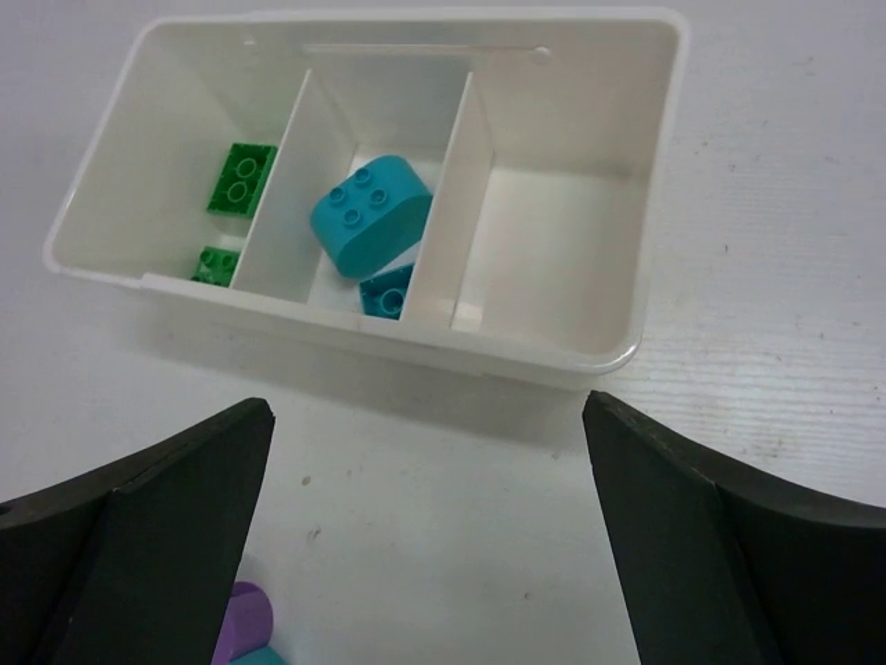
Would you say the teal flower-faced plastic brick at (370, 218) is left or right of the gripper?
left

Would you say the white divided tray at (530, 117) is left or right of the gripper?
right

How far into the scene is the teal flower-faced plastic brick at (370, 218), counting from the camera? [centimetres]
26.6

